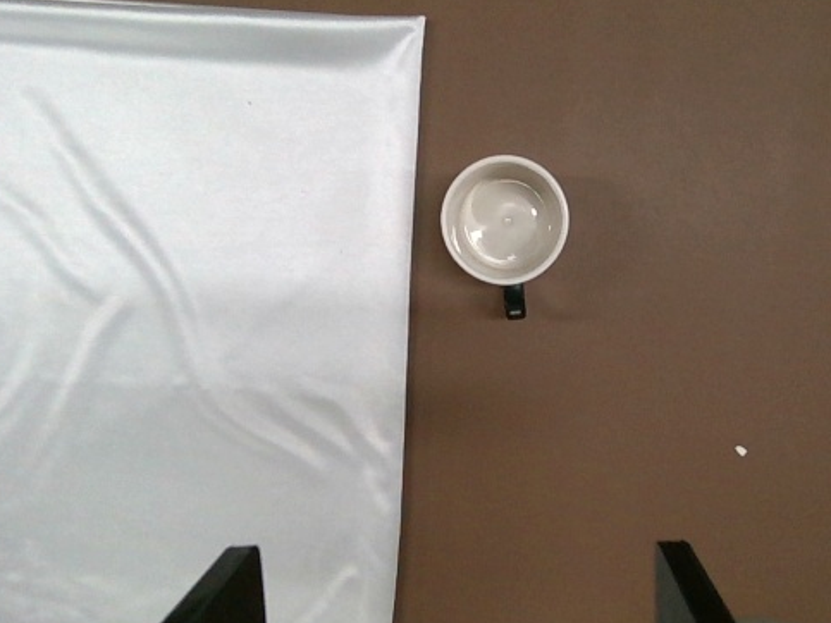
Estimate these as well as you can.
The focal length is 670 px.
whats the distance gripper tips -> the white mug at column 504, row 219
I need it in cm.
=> about 43.5 centimetres
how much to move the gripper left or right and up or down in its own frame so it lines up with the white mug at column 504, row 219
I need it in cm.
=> right by 1.5 centimetres / up by 9.0 centimetres
